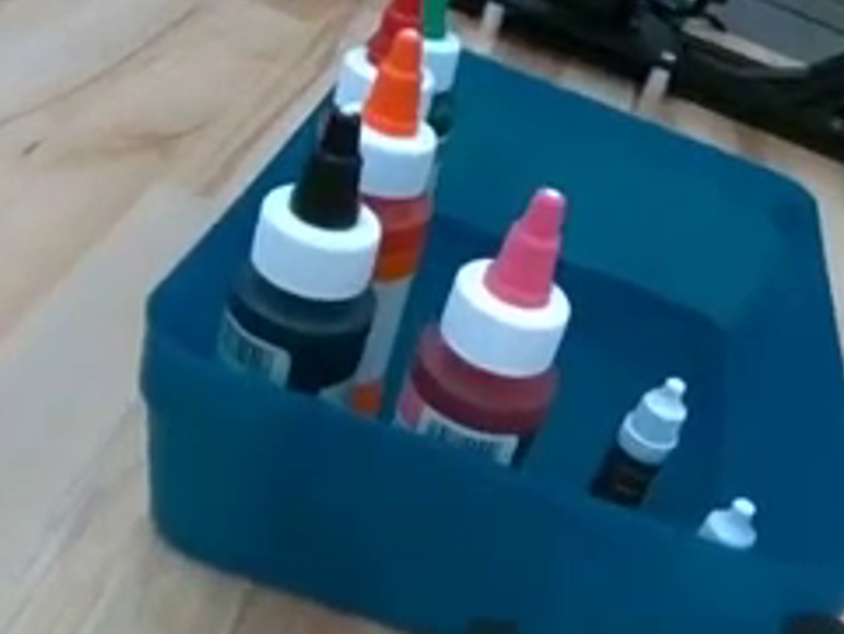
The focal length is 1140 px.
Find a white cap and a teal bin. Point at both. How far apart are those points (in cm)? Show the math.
White cap: at (313, 257), depth ~ 25.3 cm
Teal bin: at (334, 509), depth ~ 27.7 cm
Difference across the image ~ 5.7 cm
Depth difference = 27.7 - 25.3 = 2.4 cm
Distance = sqrt(difference across the image**2 + depth difference**2) = sqrt(5.7**2 + 2.4**2) = 6.2 cm
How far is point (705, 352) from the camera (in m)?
0.477
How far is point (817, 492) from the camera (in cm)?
33.0
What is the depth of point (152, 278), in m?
0.387
